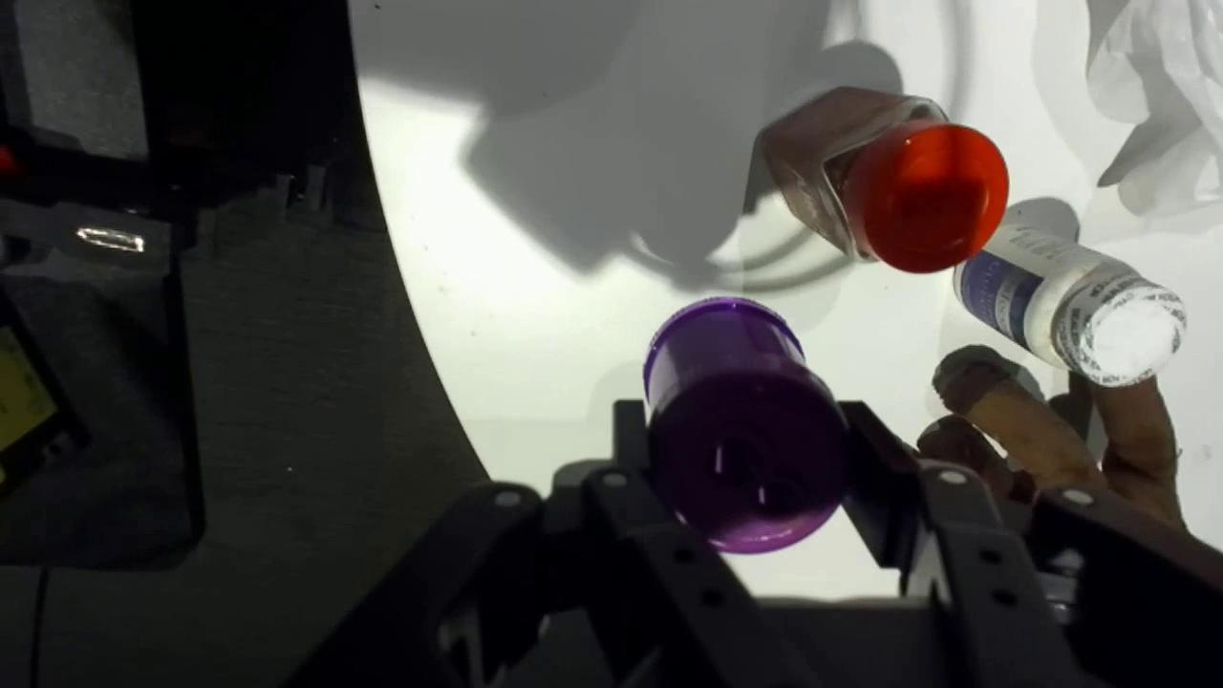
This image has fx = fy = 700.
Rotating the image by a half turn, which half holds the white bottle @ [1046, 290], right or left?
left
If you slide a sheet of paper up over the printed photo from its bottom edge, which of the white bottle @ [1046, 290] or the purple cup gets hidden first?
the purple cup
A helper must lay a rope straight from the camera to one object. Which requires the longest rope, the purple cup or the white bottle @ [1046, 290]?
the white bottle
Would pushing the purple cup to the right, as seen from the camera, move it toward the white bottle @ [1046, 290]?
yes
